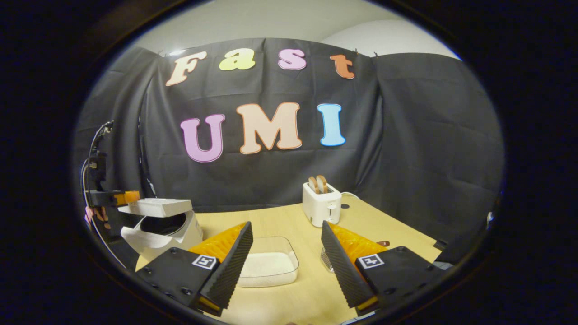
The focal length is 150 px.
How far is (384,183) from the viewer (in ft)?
3.02

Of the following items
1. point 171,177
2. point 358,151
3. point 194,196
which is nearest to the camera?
point 171,177

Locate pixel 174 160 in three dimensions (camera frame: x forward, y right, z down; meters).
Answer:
(0.649, -0.666, -0.042)

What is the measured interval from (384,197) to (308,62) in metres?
1.26

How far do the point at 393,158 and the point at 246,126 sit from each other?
1027 mm

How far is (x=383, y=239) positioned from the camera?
412mm

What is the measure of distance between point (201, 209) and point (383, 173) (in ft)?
4.37

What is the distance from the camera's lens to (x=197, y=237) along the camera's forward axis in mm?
358

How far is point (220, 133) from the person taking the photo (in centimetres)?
72.2

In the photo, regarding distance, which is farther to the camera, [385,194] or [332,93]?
[385,194]

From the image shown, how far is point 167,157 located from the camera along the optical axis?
619 mm

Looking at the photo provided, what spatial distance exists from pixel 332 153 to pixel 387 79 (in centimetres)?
90.0

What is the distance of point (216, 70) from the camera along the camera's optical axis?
59.8cm

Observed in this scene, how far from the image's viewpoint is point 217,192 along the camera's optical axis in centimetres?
78.8

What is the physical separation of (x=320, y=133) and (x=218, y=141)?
0.60 metres

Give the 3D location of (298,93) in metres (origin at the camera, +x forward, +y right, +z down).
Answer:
(0.779, 0.066, -0.505)

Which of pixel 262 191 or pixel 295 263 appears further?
pixel 262 191

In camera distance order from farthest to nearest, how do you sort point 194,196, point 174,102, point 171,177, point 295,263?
point 194,196, point 171,177, point 174,102, point 295,263

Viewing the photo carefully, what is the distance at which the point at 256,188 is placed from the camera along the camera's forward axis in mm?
843

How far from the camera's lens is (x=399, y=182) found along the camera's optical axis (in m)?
0.81

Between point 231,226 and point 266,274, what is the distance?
1.113ft

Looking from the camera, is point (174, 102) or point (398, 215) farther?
point (398, 215)

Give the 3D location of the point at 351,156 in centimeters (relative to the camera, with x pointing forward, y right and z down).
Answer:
(86.8, 41.1, -7.3)
